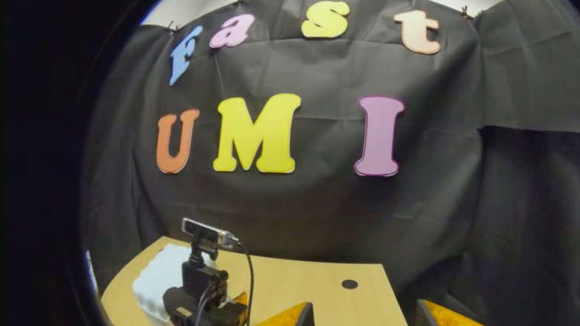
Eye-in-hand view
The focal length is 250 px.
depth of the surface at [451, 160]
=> Approximately 77.2 centimeters.
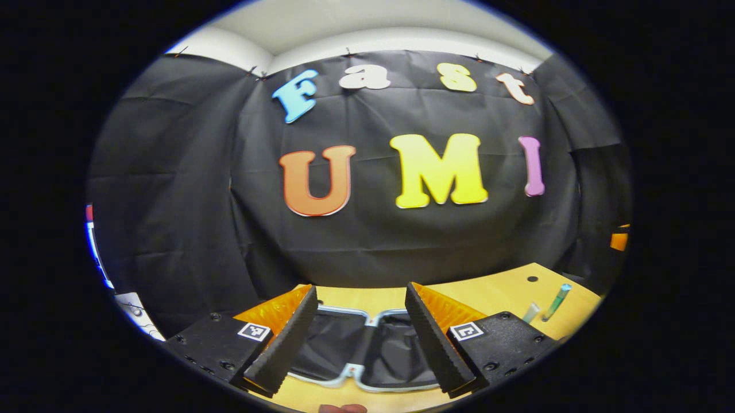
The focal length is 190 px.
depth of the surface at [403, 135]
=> Approximately 60.4 centimeters.
